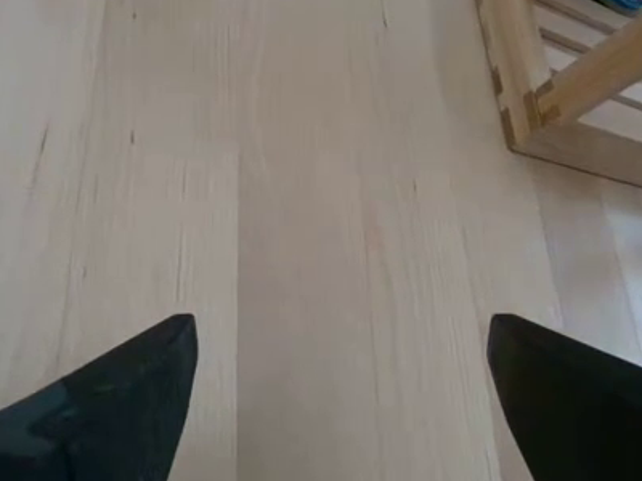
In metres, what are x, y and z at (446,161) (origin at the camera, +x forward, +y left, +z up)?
(0.222, -0.052, 0.033)

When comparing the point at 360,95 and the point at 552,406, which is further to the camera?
the point at 360,95

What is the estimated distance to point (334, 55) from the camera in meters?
0.214

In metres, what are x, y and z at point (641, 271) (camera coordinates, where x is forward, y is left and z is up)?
(0.261, -0.156, -0.015)

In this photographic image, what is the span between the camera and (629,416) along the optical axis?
0.229ft

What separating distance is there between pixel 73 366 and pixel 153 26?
0.380 feet

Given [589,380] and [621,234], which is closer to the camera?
[589,380]

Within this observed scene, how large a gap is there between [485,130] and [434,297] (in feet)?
0.307

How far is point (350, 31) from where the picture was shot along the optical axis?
0.224 m

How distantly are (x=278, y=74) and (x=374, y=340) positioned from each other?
103 mm

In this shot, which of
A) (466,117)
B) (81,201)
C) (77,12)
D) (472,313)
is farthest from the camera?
(466,117)

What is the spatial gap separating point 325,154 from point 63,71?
9.0cm

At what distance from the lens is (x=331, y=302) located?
169mm

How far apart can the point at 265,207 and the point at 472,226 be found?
91mm

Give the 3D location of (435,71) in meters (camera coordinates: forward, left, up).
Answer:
(0.242, -0.052, 0.077)

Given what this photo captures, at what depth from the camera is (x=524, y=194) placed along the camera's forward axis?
0.784ft

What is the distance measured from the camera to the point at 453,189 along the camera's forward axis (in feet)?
0.714

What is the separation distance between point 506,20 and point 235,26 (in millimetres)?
136

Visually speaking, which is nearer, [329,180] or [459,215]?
[329,180]

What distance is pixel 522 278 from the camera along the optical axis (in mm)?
218

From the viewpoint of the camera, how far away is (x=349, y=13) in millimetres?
228

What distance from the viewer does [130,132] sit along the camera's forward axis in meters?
0.157

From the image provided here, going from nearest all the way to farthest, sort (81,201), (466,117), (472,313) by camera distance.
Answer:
(81,201) < (472,313) < (466,117)
